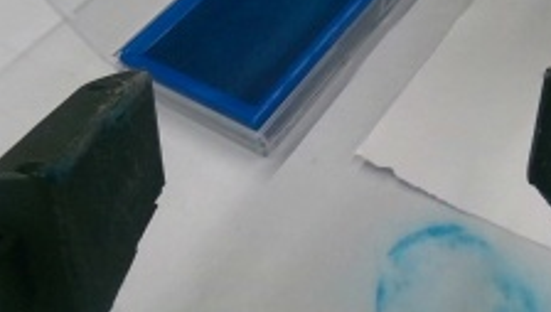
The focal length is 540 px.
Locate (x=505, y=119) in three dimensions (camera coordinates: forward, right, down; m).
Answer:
(0.186, 0.083, -0.013)

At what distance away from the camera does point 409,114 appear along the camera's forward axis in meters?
0.197

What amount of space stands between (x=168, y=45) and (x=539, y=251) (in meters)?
0.168

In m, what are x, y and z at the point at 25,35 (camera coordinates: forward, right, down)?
(0.295, -0.133, -0.065)

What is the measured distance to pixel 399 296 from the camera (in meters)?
0.161

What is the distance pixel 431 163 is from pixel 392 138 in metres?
0.017

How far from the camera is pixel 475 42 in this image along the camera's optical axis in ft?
0.688

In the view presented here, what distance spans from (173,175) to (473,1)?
146mm

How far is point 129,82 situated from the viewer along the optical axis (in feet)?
0.327

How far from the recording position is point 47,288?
77 mm

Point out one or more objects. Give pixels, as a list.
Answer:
- fainter smudged blue ring (456,305)

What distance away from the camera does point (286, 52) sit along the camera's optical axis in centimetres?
21.5

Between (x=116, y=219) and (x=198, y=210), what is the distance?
0.362 feet

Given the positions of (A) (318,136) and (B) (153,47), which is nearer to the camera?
(A) (318,136)

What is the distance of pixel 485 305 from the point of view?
0.152 meters

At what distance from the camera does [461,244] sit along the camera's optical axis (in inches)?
6.49

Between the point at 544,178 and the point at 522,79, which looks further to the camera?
the point at 522,79

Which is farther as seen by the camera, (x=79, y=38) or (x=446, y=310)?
(x=79, y=38)
